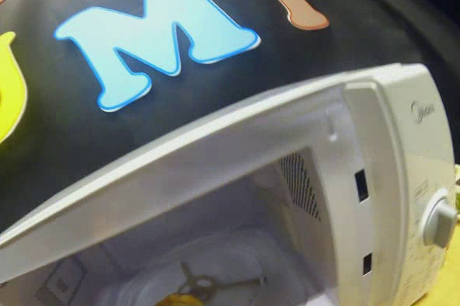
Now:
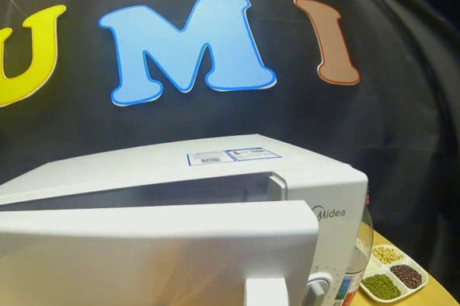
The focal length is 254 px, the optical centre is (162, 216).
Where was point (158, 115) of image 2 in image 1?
[156, 107]
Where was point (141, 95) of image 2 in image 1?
[130, 93]
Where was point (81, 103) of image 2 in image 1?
[69, 121]
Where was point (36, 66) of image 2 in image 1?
[7, 99]
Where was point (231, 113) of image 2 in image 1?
[232, 83]
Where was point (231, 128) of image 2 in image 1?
[238, 94]
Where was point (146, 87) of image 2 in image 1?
[132, 82]
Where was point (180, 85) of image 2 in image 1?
[167, 69]
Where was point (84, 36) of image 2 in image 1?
[44, 55]
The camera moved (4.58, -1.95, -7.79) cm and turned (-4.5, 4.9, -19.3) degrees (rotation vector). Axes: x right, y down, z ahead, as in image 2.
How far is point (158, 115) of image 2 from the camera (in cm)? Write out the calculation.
Match in image 1: (156, 107)
Lens distortion: too large to triangulate
Estimated depth ≈ 50.1 cm
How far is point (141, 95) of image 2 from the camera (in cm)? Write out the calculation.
Match in image 1: (130, 93)
Lens distortion: too large to triangulate
Estimated depth ≈ 48.6 cm
